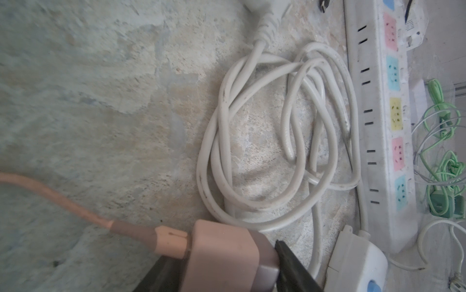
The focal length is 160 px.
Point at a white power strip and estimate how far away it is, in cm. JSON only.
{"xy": [374, 17], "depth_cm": 17.0}
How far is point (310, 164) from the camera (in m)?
0.154
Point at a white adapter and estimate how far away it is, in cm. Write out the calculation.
Pixel: (358, 265)
Edge pixels: (331, 257), (387, 268)
Span in pixels = √((387 - 331)² + (268 - 257)²) = 57 px
Actual span ≈ 5.9 cm
Depth = focal length · actual span / span in pixels = 160 · 5.9 / 57 = 16.6 cm
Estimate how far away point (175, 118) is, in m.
0.099
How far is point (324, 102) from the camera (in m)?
0.156
